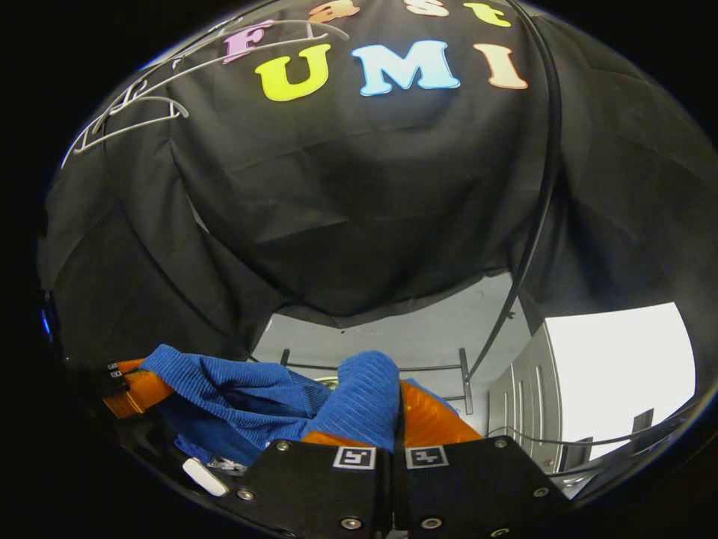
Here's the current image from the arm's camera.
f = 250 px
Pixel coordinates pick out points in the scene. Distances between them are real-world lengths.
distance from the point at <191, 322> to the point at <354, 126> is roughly 1144 mm
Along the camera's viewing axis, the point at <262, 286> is 1256 mm out.
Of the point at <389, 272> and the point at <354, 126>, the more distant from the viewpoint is the point at <389, 272>.
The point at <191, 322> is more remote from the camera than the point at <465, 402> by 128 mm.
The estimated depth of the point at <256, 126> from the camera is 741 mm.
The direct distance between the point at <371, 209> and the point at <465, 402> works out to 953 mm.
